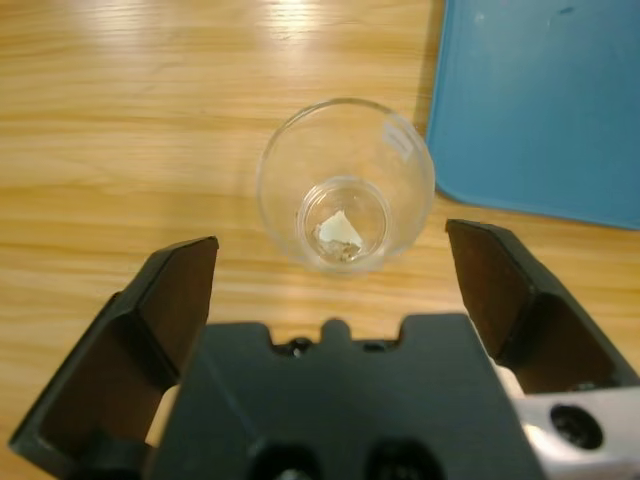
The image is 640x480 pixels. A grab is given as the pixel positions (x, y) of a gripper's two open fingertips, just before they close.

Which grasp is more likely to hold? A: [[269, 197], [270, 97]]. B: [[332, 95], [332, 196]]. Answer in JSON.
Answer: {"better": "B", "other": "finger_hits_object"}

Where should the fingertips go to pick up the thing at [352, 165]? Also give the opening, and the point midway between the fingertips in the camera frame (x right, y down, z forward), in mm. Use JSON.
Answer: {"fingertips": [[251, 202], [438, 191]], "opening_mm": 90, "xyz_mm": [8, -30, 143]}

